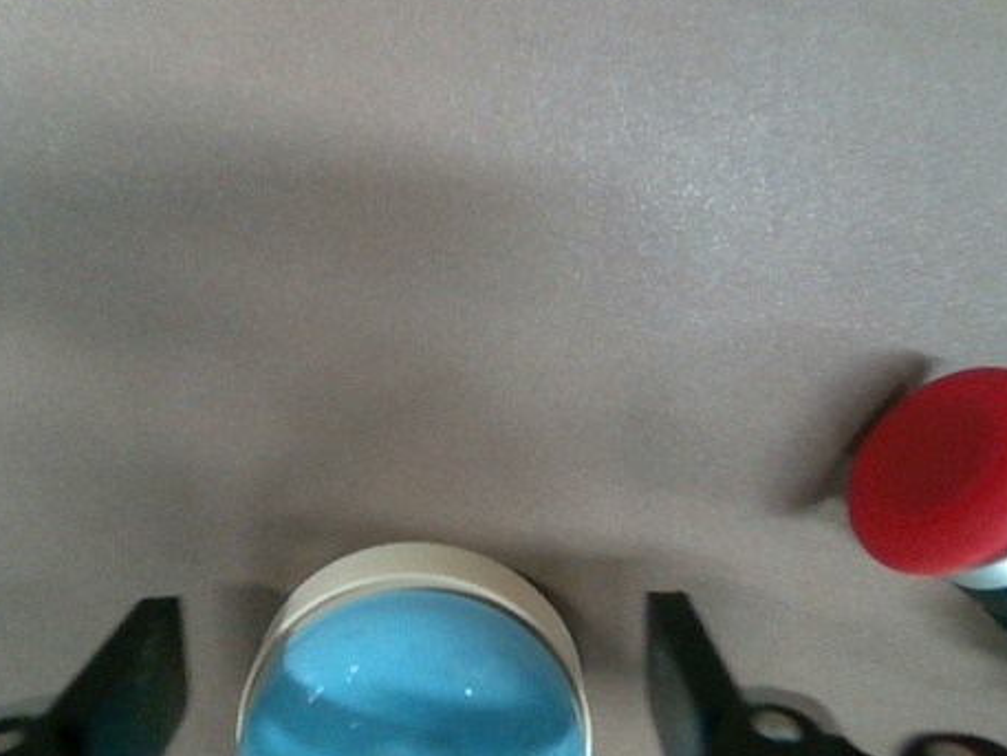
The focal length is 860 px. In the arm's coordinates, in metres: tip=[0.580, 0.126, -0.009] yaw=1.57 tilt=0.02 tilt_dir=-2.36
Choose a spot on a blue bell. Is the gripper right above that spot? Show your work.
Blue bell: at (415, 693)
Spot straight below the gripper: (413, 615)
Offset right in the picture ~ 0.002 m
Offset up in the picture ~ 0.005 m, ignoring height (the point only appears below the landing spot because of the viewpoint)
Picture right, in the arm's axes = (cos(yaw), sin(yaw)) = (cos(1.57), sin(1.57)) = (0.001, 1.000)
Picture up, in the arm's axes = (-sin(yaw), cos(yaw)) = (-1.000, 0.001)
Move = offset right * picture right + offset up * picture up = 0.002 * (0.001, 1.000) + 0.005 * (-1.000, 0.001) = (-0.005, 0.002) m
New position = tip + move = (0.580, 0.126) + (-0.005, 0.002) = (0.575, 0.128) m
Distance to move = sqrt((-0.005)**2 + 0.002**2) = 0.005 m
Lined up (within 0.02 m)? 0.005 < 0.02, so yes
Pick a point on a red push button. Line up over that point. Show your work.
Red push button: at (997, 490)
Spot straight below the gripper: (413, 615)
Offset right in the picture ~ 0.090 m
Offset up in the picture ~ 0.034 m
Picture right, in the arm's axes = (cos(yaw), sin(yaw)) = (cos(1.57), sin(1.57)) = (0.001, 1.000)
Picture up, in the arm's axes = (-sin(yaw), cos(yaw)) = (-1.000, 0.001)
Move = offset right * picture right + offset up * picture up = 0.090 * (0.001, 1.000) + 0.034 * (-1.000, 0.001) = (-0.034, 0.090) m
New position = tip + move = (0.580, 0.126) + (-0.034, 0.090) = (0.546, 0.216) m
Distance to move = sqrt((-0.034)**2 + 0.090**2) = 0.096 m
Lined up before moving (within 0.02 m)? 0.096 >= 0.02, so no
